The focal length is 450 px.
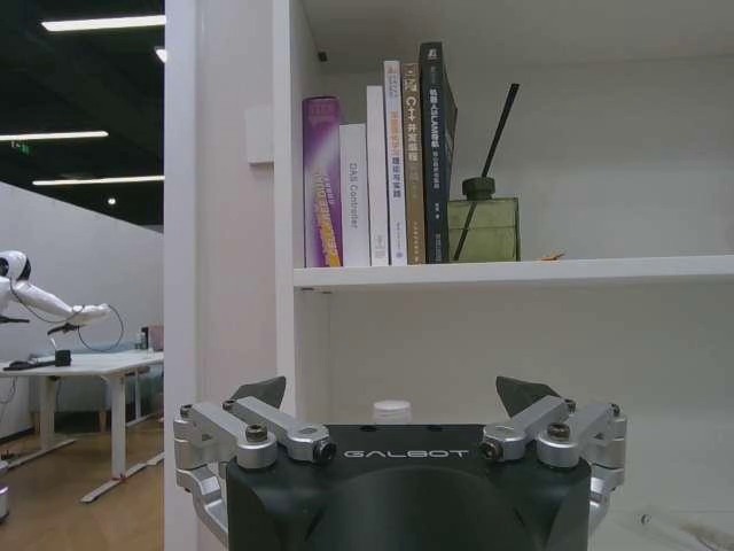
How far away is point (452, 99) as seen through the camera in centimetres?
64.2

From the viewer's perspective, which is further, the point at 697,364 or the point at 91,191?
the point at 91,191

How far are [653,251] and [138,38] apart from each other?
528.4 cm

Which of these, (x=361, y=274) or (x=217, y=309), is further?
(x=217, y=309)

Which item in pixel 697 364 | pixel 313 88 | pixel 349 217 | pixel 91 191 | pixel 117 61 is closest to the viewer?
pixel 349 217

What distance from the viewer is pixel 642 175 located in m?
0.669

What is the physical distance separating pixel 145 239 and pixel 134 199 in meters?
1.341

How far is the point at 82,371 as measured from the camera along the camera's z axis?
106.18 inches

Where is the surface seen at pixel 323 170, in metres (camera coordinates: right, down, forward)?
(-0.048, -0.128, 0.515)

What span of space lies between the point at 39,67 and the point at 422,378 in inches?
210.33

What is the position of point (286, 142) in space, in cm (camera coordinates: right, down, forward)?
(-8.1, -14.1, 45.7)

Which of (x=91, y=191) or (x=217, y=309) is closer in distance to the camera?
(x=217, y=309)

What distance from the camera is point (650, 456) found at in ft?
2.135

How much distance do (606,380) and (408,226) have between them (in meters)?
0.401

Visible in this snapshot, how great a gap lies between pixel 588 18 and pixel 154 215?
648.1cm

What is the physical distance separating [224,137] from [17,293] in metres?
2.347

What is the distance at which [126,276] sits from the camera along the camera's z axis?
16.160ft

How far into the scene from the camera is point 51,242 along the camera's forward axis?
4071 millimetres

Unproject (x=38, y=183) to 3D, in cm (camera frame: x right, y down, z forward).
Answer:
(-447.6, -136.2, 612.6)

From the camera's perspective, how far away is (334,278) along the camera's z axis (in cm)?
44.8

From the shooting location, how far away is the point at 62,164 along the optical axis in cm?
622.9

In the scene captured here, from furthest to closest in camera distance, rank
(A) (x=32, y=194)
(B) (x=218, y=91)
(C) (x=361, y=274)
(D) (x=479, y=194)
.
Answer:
1. (A) (x=32, y=194)
2. (B) (x=218, y=91)
3. (D) (x=479, y=194)
4. (C) (x=361, y=274)

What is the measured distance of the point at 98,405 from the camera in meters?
3.820
